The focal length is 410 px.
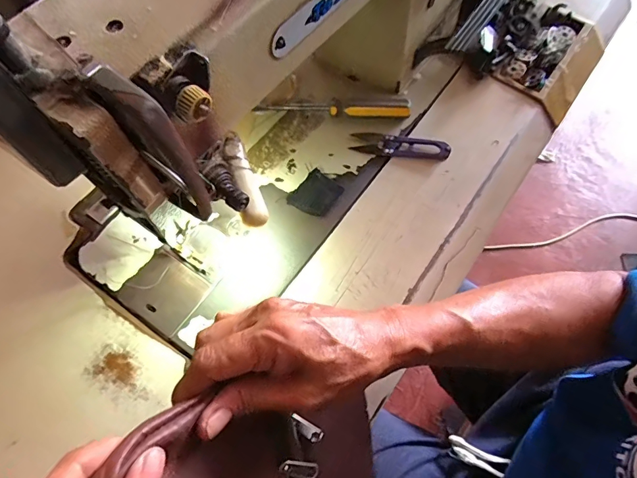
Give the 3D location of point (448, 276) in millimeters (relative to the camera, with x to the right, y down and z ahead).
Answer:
(124, 36, 385)

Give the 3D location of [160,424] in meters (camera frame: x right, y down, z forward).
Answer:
(-0.076, 0.090, 0.206)

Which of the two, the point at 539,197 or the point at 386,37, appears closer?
the point at 386,37

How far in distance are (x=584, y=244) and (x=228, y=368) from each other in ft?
4.213

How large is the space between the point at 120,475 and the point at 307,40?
9.86 inches

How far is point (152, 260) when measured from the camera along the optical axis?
1.266 ft

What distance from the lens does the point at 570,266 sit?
3.824 feet

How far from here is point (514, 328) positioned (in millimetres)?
291

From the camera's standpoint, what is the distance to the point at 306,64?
18.07 inches

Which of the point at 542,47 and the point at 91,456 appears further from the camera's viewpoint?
the point at 542,47

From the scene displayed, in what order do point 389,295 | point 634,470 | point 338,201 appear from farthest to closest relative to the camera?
point 338,201, point 389,295, point 634,470

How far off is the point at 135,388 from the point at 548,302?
330 millimetres

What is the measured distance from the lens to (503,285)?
31.7 cm

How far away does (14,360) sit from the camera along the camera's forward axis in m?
0.362

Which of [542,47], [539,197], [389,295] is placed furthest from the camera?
[539,197]

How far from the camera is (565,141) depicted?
132.7 centimetres

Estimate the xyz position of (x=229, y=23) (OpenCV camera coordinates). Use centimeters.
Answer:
(-4.4, -10.8, 21.1)

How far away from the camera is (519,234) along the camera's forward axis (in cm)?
120.1

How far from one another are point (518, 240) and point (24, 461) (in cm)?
120.4

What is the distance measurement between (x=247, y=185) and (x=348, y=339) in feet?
0.410

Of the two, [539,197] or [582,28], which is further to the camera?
[539,197]

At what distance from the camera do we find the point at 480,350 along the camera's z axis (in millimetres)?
291

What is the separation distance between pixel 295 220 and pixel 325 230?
0.029m
